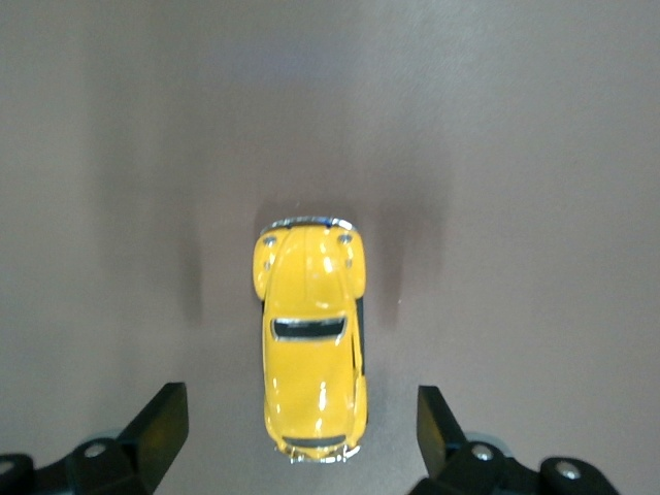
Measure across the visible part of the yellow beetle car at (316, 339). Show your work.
Real span ≈ 4.0 cm
Opposite edges: (261, 340), (363, 339)
Apparent span = √((363 - 261)² + (340 - 339)²) = 102 px
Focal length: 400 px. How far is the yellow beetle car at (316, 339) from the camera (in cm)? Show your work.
Distance from the camera = focal length · real span / apparent span = 400 · 4.0 / 102 = 15.7 cm
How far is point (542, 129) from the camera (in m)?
0.171
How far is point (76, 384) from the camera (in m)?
0.187
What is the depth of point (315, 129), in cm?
17.1
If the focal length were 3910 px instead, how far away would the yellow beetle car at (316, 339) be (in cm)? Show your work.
Distance from the camera = focal length · real span / apparent span = 3910 · 4.0 / 102 = 153.3 cm
